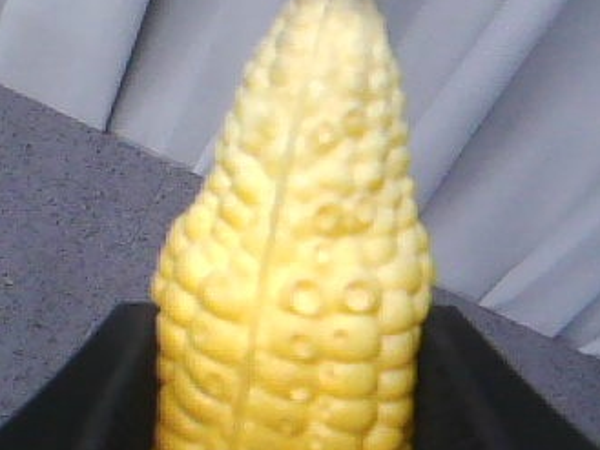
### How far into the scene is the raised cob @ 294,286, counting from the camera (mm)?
Around 107 mm

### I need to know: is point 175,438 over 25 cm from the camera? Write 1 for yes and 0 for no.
0

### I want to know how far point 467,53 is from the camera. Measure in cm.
Around 57.6 cm

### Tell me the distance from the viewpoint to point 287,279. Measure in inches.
Around 4.2 in

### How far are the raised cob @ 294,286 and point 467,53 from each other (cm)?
Around 49.6 cm

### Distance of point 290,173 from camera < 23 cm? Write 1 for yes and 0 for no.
1

